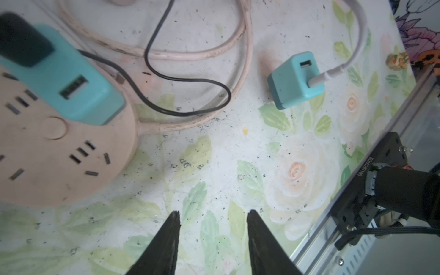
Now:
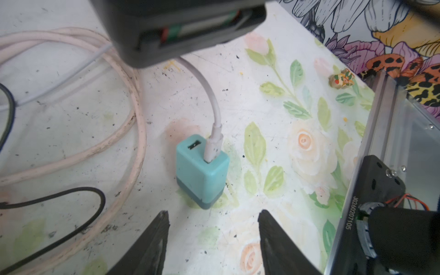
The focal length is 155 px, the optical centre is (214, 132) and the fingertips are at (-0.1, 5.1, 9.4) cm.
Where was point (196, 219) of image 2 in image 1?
[267, 133]
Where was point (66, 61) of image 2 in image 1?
out of view
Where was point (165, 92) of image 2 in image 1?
[262, 21]
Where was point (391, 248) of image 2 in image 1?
[389, 192]
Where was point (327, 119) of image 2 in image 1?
[374, 92]
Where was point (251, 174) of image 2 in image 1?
[309, 114]
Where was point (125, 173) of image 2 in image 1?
[228, 81]
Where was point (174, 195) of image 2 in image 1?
[257, 110]
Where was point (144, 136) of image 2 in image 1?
[249, 54]
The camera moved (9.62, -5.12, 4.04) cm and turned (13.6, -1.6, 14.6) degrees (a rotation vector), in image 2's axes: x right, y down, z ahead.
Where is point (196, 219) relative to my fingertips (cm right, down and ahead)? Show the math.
Same point in image 1: (267, 133)
Lens distortion: small
Without the rotation = (267, 133) rotated by (-13.6, 1.6, -14.6) degrees = (276, 156)
Parallax in x = 276 - 196 = 80 px
Pixels from centre = 276 - 214 = 62 px
Depth = (focal length * move right - pixels from centre * move ahead) / parallax = (155 * 9.62 - 62 * 4.04) / 80 = (1491.1 - 250.48) / 80 = 1240.62 / 80 = 15.5 cm
Right of the camera: about -1.8 cm
Down from the camera: about 8.1 cm
Offset = (right, down, depth) - fingertips = (-1.8, 8.1, 15.5) - (-0.1, 5.1, 9.4) = (-1.7, 3.0, 6.1) cm
If I closed now, would that point be between the fingertips? no
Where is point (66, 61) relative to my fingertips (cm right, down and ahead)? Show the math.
Same point in image 1: out of view, so can't triangulate
Estimated depth: about 16.3 cm
Right of the camera: about -15.6 cm
Down from the camera: about -7.0 cm
Offset = (right, down, depth) - fingertips = (-15.6, -7.0, 16.3) - (-0.1, 5.1, 9.4) = (-15.5, -12.1, 6.9) cm
If I closed now, would that point be between the fingertips? no
